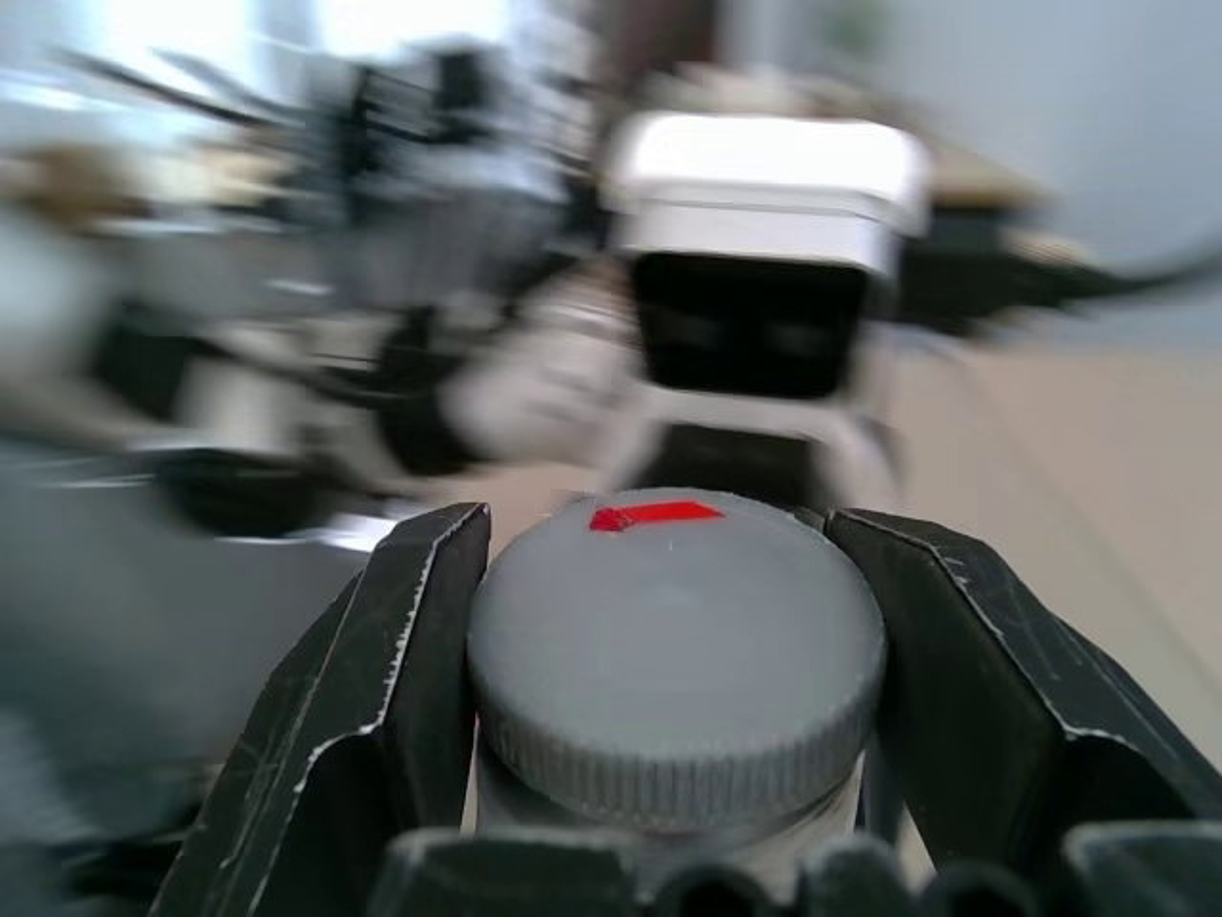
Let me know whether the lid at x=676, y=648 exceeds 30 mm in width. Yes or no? Yes
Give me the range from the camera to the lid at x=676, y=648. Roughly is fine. About 78 mm
